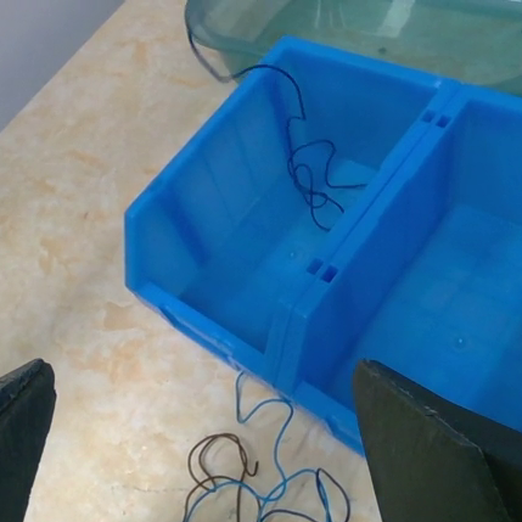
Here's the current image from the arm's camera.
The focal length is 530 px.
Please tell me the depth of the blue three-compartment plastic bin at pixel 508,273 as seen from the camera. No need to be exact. around 40 cm
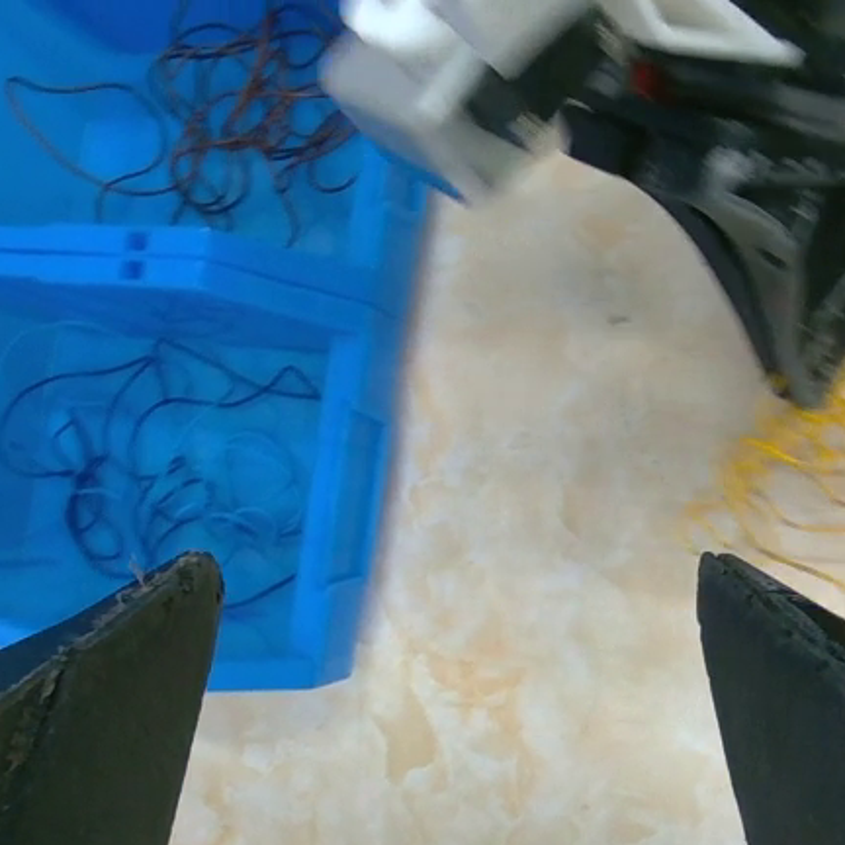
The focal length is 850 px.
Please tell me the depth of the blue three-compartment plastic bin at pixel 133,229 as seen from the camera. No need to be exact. around 30 cm
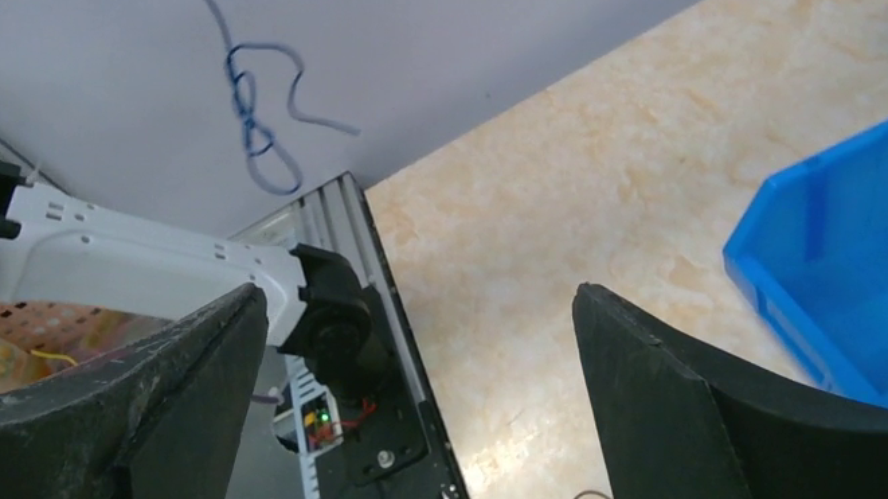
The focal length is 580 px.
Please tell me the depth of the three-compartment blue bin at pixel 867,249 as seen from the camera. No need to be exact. around 44 cm
